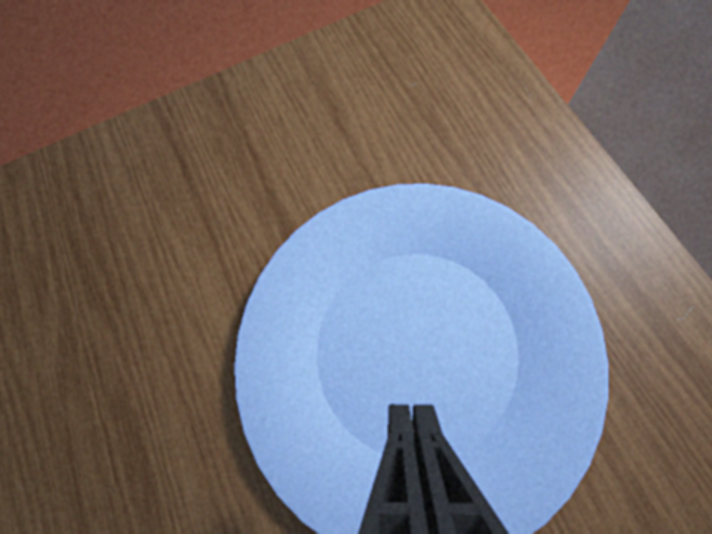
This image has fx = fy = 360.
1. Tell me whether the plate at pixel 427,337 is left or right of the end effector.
Right
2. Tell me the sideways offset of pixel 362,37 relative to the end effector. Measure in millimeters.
Left: 28mm
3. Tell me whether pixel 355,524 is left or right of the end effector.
Left
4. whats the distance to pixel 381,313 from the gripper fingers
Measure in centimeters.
11.9cm
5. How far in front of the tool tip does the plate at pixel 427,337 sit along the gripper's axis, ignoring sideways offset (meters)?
0.110m
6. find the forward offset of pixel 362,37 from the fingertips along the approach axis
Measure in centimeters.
20.3cm
